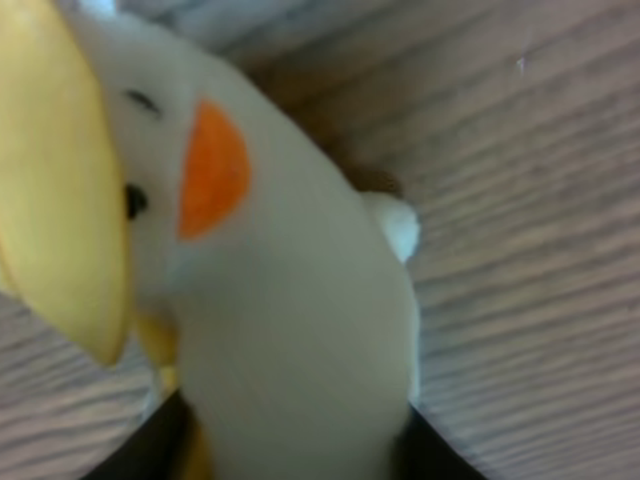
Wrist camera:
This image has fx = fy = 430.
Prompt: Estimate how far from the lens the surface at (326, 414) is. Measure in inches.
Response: About 2.9 inches

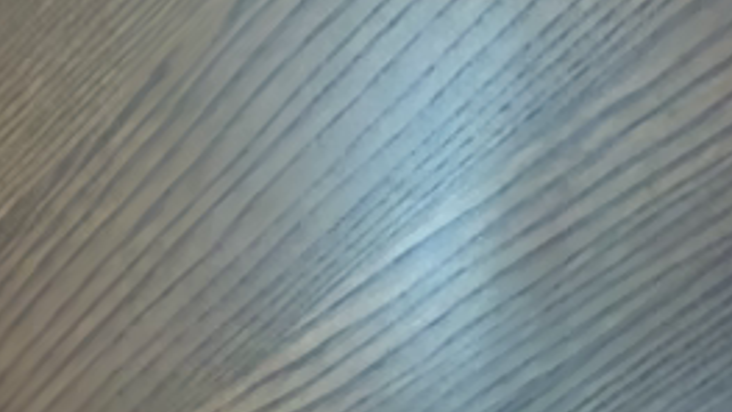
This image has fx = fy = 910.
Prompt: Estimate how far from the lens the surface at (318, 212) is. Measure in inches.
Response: About 14.2 inches

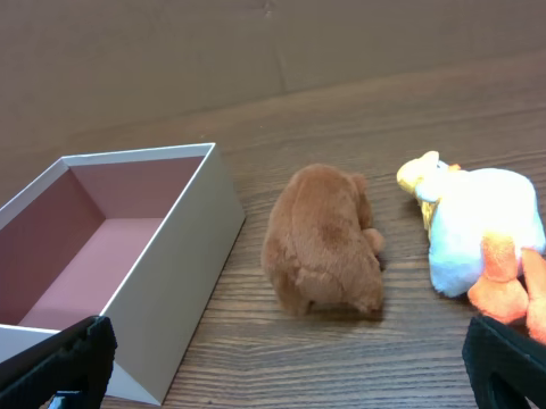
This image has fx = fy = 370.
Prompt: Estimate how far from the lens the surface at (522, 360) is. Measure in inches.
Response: About 2.7 inches

